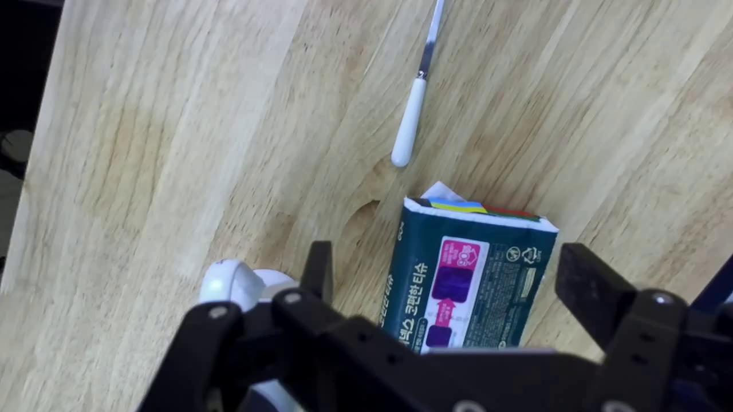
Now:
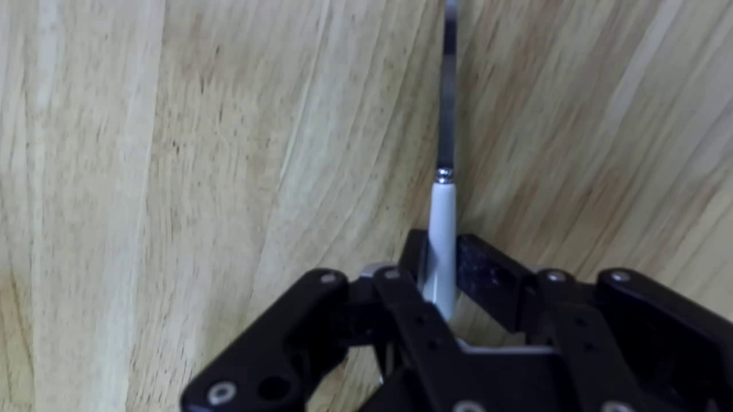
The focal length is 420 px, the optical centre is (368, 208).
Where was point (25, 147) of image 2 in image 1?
[206, 34]
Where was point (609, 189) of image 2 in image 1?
[538, 102]
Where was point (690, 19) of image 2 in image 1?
[580, 17]
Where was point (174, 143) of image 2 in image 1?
[305, 44]
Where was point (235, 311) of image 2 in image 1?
[315, 161]
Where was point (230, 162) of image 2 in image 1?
[336, 61]
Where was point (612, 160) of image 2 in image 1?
[541, 85]
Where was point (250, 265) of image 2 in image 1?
[332, 130]
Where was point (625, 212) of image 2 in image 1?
[545, 116]
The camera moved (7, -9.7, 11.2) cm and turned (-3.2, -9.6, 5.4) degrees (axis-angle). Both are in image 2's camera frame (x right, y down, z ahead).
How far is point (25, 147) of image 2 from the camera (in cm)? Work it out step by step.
Match in image 1: (206, 34)
Lens distortion: small
With the camera's turn undone = (206, 34) rotated by (3.2, 9.6, -5.4) degrees = (264, 28)
Parallax in x = 264 - 25 = 239 px
Pixels from centre = 264 - 368 = -104 px
Depth = (focal length · move right - pixels from centre · move ahead) / parallax = (420 · 7 - (-104) · 11.2) / 239 = (2940 - (-1164.8)) / 239 = 4104.8 / 239 = 17.2 cm
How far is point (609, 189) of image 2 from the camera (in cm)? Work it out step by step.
Match in image 1: (538, 102)
Lens distortion: small
With the camera's turn undone = (538, 102) rotated by (3.2, 9.6, -5.4) degrees = (617, 45)
Parallax in y = 45 - 189 = -144 px
Pixels from centre = 45 - 208 = -163 px
Depth = (focal length · move down - pixels from centre · move ahead) / parallax = (420 · (-9.7) - (-163) · 11.2) / (-144) = (-4074 - (-1825.6)) / (-144) = -2248.4 / (-144) = 15.6 cm
